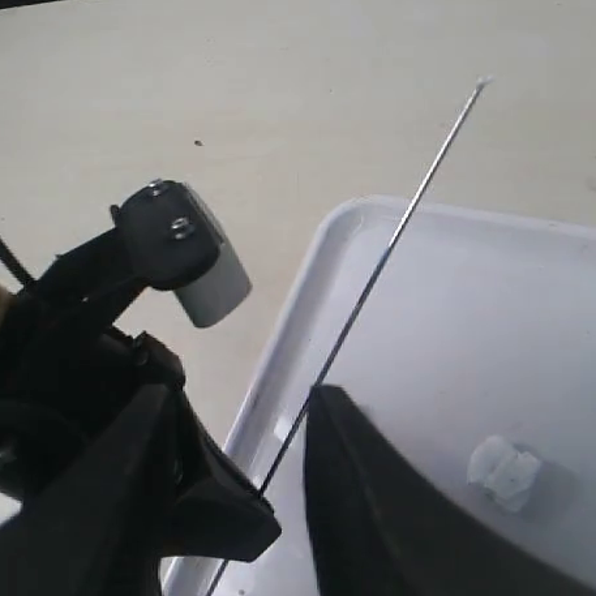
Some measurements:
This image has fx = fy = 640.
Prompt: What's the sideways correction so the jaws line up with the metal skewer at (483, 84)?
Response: 149 millimeters to the right

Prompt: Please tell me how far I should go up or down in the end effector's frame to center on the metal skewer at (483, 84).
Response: 35 millimeters up

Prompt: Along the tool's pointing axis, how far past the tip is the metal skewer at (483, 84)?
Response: Approximately 303 millimeters

